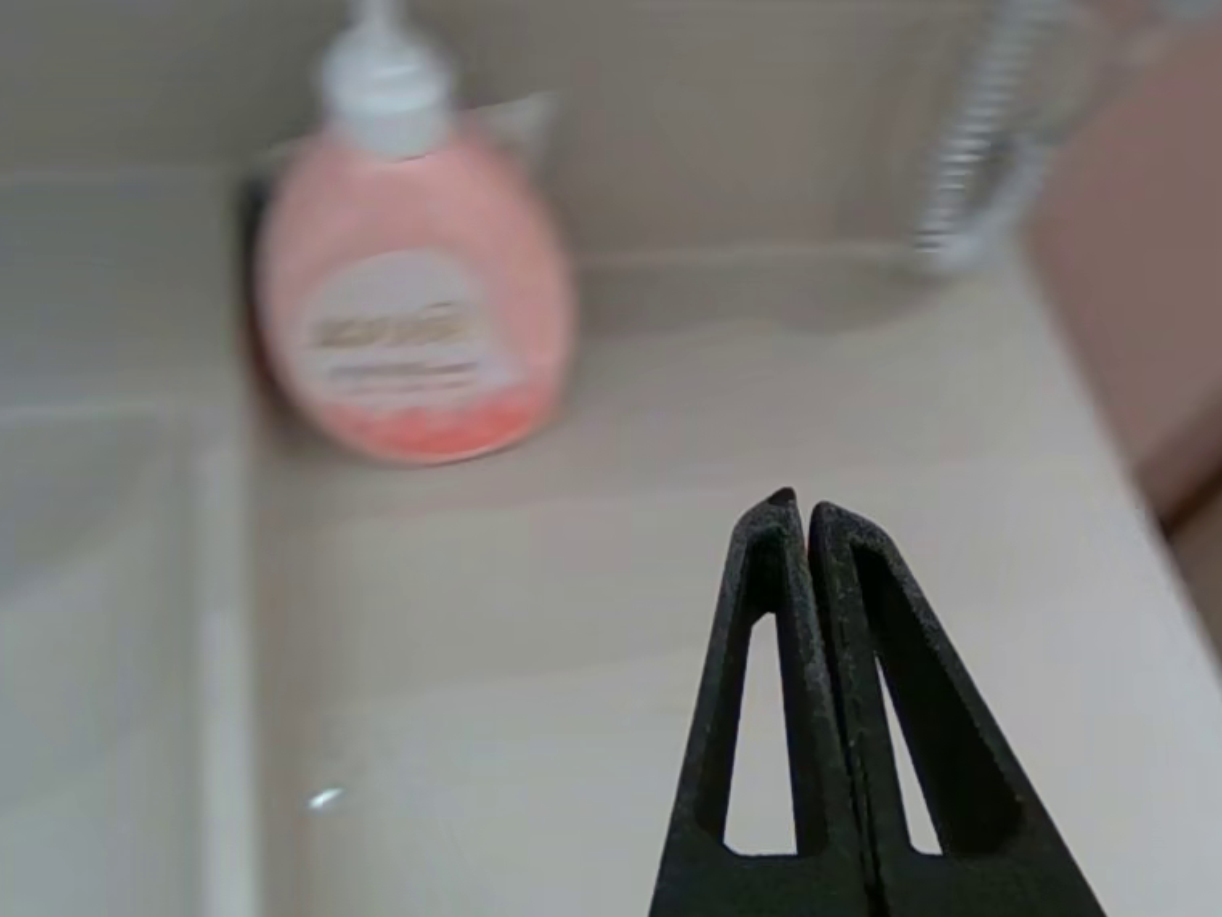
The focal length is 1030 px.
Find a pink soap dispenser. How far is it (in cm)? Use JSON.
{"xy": [416, 294], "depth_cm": 32.9}
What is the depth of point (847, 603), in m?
0.108
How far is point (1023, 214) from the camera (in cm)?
45.9
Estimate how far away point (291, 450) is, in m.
0.399
